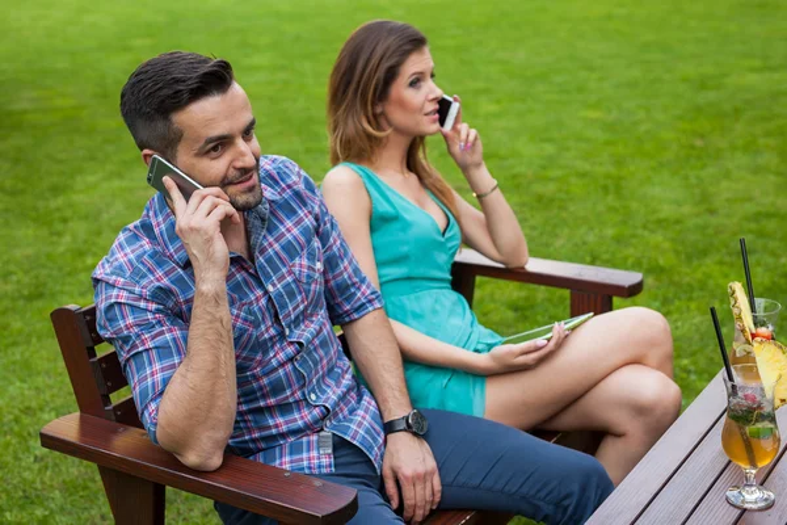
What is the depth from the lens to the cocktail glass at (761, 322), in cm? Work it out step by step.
Opposite edges: (760, 297), (748, 364)
True size across the view ≈ 15.8 cm
Apparent size = √((760 - 748)² + (364 - 297)²) = 68 px
Focal length ≈ 1040 px
Depth = focal length · true size / apparent size = 1040 · 15.8 / 68 = 241.6 cm
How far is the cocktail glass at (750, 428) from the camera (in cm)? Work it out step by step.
Opposite edges: (749, 364), (749, 510)
True size across the view ≈ 31.2 cm
Apparent size = 510 - 364 = 146 px
Depth = focal length · true size / apparent size = 1040 · 31.2 / 146 = 222.2 cm
